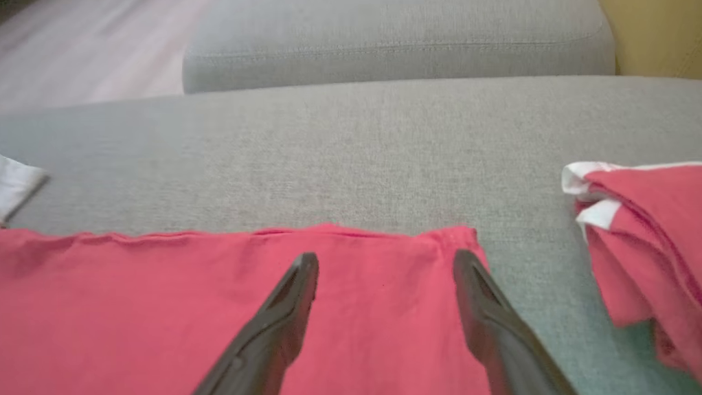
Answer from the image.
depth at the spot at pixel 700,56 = 31 cm
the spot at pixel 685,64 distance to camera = 32 cm
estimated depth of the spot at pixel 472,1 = 39 cm
